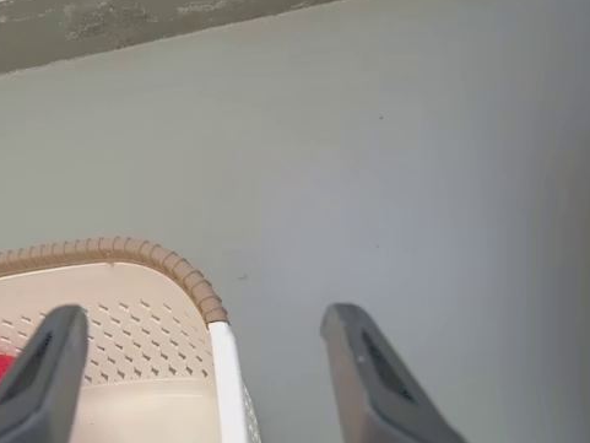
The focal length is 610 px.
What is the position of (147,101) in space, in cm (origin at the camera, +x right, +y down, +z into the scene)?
(-13.5, -11.0, 54.7)

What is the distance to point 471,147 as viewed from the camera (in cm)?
45.3

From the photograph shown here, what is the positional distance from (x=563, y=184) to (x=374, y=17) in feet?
0.704

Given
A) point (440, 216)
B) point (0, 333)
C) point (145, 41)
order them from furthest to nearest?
1. point (145, 41)
2. point (440, 216)
3. point (0, 333)

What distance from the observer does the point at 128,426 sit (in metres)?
0.358

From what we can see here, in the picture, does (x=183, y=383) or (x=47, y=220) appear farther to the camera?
(x=47, y=220)

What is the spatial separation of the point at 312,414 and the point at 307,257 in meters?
0.113

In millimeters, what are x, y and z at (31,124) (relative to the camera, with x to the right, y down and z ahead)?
(-260, -97, 568)

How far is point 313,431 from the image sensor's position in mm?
353

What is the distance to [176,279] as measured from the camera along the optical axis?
271 mm

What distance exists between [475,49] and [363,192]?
0.147 metres

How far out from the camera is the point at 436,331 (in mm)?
382

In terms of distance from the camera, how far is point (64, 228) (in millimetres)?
479

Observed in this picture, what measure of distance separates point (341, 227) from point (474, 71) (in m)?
0.160

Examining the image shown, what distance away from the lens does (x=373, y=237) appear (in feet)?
1.403

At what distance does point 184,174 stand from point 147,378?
0.192 m

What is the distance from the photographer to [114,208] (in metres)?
0.485

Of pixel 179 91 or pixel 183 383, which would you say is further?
pixel 179 91

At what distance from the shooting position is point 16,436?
0.076m

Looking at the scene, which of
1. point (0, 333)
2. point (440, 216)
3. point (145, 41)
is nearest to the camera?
point (0, 333)

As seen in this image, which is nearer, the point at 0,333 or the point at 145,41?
the point at 0,333

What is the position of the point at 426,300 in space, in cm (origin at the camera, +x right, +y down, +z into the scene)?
(8.1, 5.1, 39.6)

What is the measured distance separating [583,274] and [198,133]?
29.9 cm
